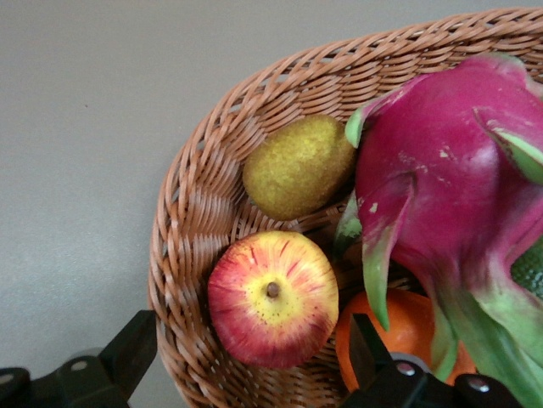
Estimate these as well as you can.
**Question:** Tool tip moves 4 centimetres along its heading. Still short of the wicker basket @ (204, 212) afterwards?
**Answer:** No

**Question:** Is the red-and-yellow apple inside 1 centimetre of the manipulator's finger tips?
**Answer:** No

**Question:** In the picture from the camera on the wrist, what's the up/down difference between the wicker basket and the gripper's direction line?
**Answer:** 5.8 centimetres up

**Question:** Which way to the wicker basket from the tool tip, left or right?
**Answer:** Left

